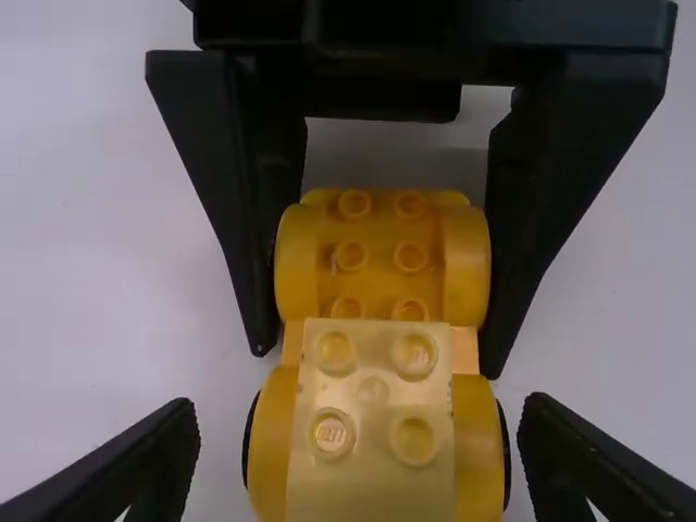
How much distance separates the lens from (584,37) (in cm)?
7.8

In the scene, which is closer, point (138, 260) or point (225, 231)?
point (225, 231)

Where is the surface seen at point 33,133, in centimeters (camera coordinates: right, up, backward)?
(-13.5, 5.5, -17.5)

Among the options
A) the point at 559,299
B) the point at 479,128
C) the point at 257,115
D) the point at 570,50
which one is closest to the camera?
the point at 570,50

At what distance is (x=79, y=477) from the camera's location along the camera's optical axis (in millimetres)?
60

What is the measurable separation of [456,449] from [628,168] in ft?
0.39

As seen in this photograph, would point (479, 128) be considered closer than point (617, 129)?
No

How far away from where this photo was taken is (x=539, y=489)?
85 mm

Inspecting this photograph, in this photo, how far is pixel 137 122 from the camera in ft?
0.57

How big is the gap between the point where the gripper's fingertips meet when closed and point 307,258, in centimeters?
4.1

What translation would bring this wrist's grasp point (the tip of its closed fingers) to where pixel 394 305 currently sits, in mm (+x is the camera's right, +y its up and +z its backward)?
(9, 24, -15)

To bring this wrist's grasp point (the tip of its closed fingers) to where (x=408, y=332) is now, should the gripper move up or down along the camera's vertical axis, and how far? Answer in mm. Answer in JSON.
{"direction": "up", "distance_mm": 20}

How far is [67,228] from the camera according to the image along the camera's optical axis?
6.12 inches

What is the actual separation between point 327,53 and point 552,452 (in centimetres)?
9.1

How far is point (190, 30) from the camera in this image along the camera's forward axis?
0.19 m

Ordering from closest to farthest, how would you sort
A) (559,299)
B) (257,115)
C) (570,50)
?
(570,50), (257,115), (559,299)

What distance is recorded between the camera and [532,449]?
0.09 metres

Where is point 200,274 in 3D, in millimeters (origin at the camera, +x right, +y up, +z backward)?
(-54, -3, -145)

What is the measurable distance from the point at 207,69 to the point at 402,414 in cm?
8.2

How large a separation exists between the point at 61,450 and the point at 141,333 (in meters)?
0.04

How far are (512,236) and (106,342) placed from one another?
0.13 m

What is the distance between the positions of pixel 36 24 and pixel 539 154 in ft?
0.79

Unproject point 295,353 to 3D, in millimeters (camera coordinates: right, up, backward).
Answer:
(-16, -23, -111)

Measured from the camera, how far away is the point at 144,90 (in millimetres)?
180

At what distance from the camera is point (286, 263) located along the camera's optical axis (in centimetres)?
11.0

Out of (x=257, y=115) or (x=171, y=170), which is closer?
(x=257, y=115)

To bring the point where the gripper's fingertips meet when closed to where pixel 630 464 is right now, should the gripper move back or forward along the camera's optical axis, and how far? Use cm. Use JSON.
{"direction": "back", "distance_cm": 3.2}
